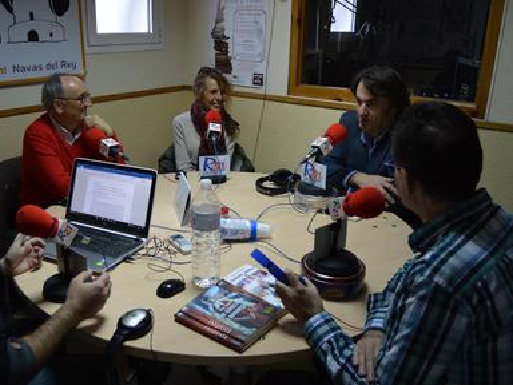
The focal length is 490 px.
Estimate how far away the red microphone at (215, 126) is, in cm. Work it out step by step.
Opposite edges: (213, 109), (214, 140)
Real size parallel to the image plane ≈ 15.9 cm
Apparent size = √((214 − 213)² + (140 − 109)²) = 31 px
Depth = focal length × real size / apparent size = 490 × 15.9 / 31 = 251.3 cm
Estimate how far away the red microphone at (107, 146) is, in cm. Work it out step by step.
Opposite edges: (82, 134), (127, 160)
Real size parallel to the image plane ≈ 23.5 cm
Apparent size = √((127 − 82)² + (160 − 134)²) = 52 px
Depth = focal length × real size / apparent size = 490 × 23.5 / 52 = 221.4 cm
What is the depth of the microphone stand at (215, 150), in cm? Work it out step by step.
Opposite edges: (215, 132), (218, 184)
Real size parallel to the image plane ≈ 25.7 cm
Apparent size = √((218 − 215)² + (184 − 132)²) = 52 px
Depth = focal length × real size / apparent size = 490 × 25.7 / 52 = 242.2 cm
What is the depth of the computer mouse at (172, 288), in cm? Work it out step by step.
Opposite edges: (156, 295), (183, 281)
Real size parallel to the image plane ≈ 8.9 cm
Apparent size = √((183 − 156)² + (295 − 281)²) = 30 px
Depth = focal length × real size / apparent size = 490 × 8.9 / 30 = 145.4 cm
